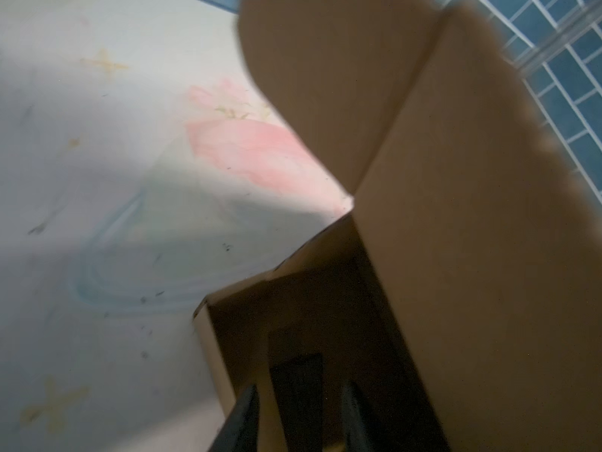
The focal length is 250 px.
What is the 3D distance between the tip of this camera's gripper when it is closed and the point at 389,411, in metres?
0.147

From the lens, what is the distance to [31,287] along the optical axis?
130 mm

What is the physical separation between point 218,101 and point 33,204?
16.0 cm

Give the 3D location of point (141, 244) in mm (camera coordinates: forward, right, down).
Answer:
(164, -104, 12)

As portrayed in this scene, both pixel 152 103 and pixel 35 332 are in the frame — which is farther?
pixel 152 103

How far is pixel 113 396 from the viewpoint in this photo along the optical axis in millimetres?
126

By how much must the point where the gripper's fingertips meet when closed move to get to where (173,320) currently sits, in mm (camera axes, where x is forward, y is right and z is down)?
(64, -78, -3)

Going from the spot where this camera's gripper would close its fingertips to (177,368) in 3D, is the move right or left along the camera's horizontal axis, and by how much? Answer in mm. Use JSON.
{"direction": "left", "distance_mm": 72}

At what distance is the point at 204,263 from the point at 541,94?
845 millimetres

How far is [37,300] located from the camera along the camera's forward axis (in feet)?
0.423

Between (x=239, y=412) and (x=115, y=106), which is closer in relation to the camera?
(x=239, y=412)

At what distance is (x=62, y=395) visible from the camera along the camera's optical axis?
0.118 m

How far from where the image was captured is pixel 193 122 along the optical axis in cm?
22.4

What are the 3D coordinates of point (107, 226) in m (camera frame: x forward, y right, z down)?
(0.159, -0.122, 0.001)

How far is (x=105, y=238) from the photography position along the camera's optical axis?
6.14 inches

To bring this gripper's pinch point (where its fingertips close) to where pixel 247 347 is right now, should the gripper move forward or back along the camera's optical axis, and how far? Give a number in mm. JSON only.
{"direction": "forward", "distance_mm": 76}

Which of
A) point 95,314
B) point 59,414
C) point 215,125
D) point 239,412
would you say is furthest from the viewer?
point 215,125

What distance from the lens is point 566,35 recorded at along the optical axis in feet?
1.927

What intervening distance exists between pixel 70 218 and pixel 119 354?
0.082 meters

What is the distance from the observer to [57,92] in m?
0.181

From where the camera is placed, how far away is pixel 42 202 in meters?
0.149

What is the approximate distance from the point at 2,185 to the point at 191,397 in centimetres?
15.5

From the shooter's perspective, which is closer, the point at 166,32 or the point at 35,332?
the point at 35,332

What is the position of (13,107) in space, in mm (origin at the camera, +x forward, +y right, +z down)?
(163, -180, -69)

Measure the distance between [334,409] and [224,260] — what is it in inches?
5.02

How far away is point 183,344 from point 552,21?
33.74 inches

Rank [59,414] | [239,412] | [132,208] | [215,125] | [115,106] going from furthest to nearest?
[215,125] > [115,106] > [132,208] > [59,414] > [239,412]
